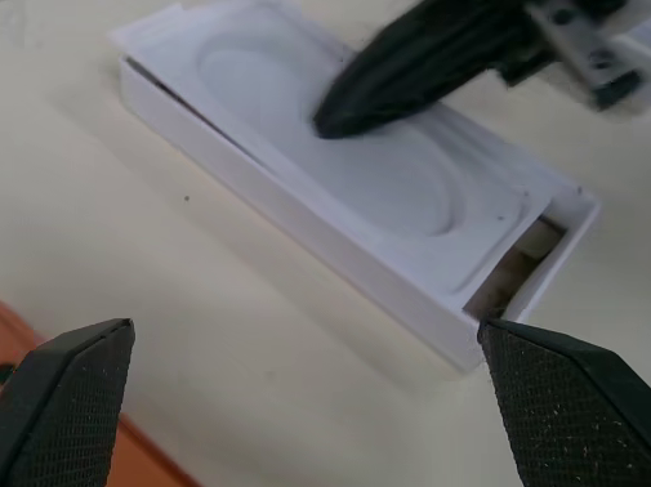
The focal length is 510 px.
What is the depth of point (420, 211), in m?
0.191
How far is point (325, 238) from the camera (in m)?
0.185
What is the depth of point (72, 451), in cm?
7.1
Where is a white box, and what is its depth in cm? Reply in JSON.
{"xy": [389, 282], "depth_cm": 17.5}
